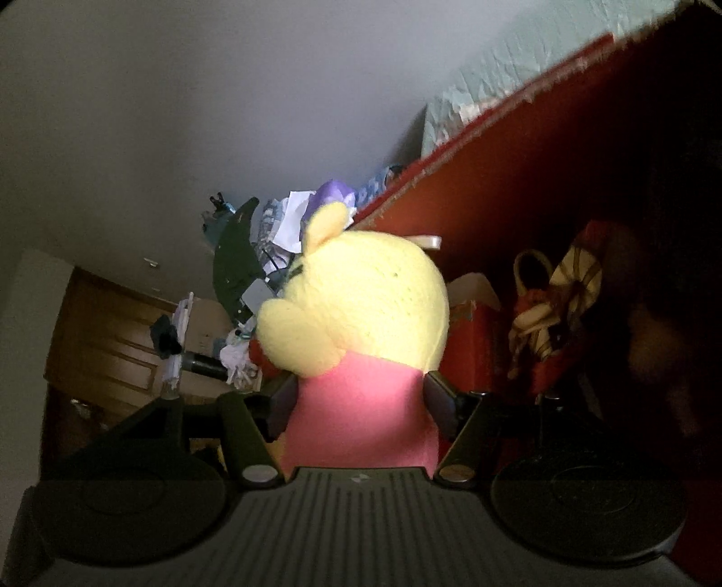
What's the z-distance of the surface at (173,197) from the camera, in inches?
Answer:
Approximately 33.1 inches.
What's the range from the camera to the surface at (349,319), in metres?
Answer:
It's 0.125 metres away.
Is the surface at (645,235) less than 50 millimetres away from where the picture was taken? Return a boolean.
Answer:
False
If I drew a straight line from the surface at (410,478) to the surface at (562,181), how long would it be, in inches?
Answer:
My estimate is 6.0 inches.
